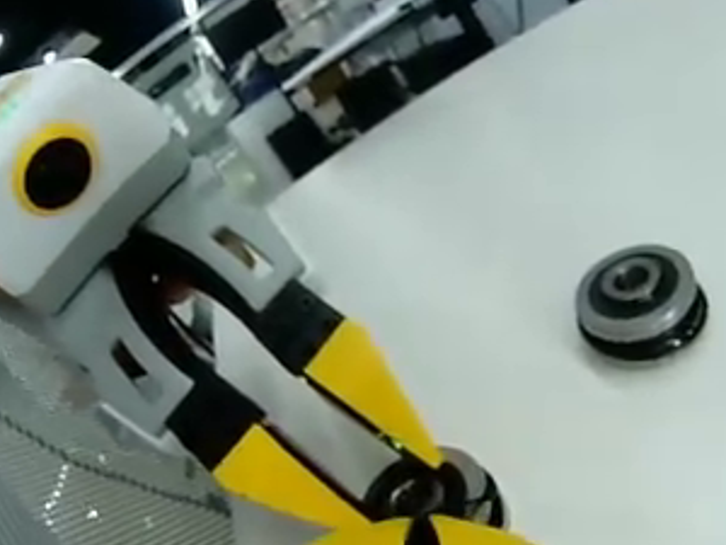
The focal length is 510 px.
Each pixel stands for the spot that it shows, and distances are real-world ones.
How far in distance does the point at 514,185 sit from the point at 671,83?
0.462 ft

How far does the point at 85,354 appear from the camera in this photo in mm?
153

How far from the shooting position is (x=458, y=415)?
177mm

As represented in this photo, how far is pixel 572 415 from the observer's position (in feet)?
0.485

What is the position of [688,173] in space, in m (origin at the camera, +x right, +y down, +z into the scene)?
(0.152, -0.047, 0.203)

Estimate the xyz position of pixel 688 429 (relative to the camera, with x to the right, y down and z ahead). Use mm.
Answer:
(90, 45, 118)

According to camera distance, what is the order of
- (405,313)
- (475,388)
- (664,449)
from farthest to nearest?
(405,313)
(475,388)
(664,449)

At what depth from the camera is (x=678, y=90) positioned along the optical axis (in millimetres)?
270

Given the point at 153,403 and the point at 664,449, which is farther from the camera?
the point at 153,403

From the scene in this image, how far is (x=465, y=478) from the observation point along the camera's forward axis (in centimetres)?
13.2

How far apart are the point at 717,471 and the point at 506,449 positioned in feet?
0.223

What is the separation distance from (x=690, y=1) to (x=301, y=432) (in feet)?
1.801

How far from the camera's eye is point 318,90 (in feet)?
11.916

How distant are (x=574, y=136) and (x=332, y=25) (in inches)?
163.85

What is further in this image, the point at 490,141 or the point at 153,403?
the point at 490,141

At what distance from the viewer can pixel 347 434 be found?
202 mm

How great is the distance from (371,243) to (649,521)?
257mm

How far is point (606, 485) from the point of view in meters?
0.122

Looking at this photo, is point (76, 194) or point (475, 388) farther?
point (475, 388)

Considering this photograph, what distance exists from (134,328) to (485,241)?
17.7 cm

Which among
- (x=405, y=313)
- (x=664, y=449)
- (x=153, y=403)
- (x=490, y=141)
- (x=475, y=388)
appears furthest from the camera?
(x=490, y=141)

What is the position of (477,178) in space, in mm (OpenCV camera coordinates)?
(75, -62, 327)

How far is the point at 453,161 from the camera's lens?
375 mm
